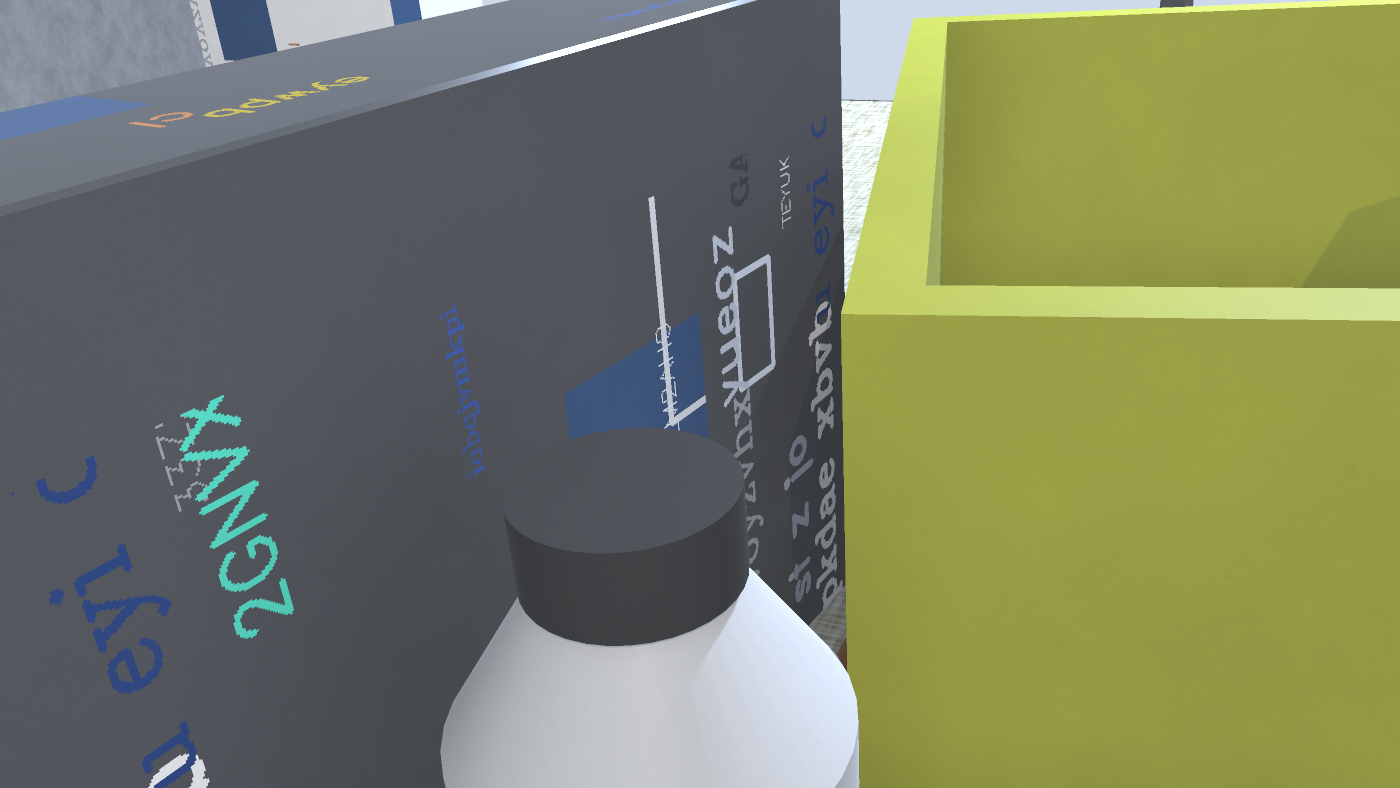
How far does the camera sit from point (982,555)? About 19.9 cm
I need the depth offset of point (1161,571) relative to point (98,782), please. About 5.2 cm
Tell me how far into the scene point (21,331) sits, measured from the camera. About 12.3 cm
